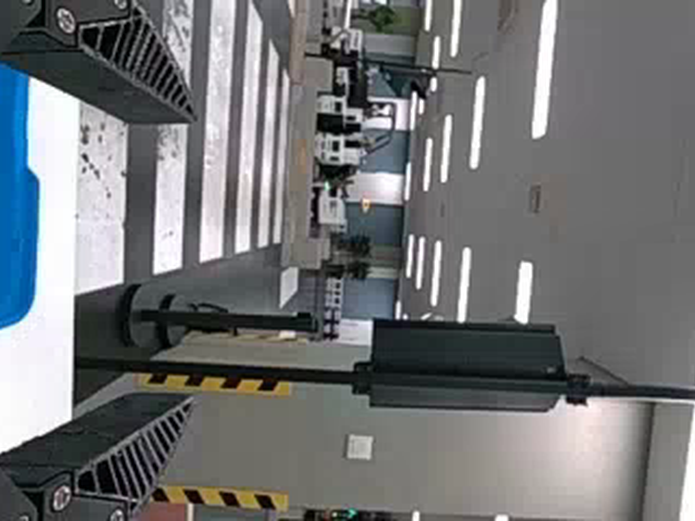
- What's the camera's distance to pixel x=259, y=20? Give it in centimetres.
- ~446.1 centimetres
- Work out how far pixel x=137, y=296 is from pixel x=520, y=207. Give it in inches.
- ~146.7 inches
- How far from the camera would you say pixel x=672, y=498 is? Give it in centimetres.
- ~216.8 centimetres
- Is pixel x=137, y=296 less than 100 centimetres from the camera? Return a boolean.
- false
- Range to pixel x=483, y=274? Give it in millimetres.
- ~5806 millimetres
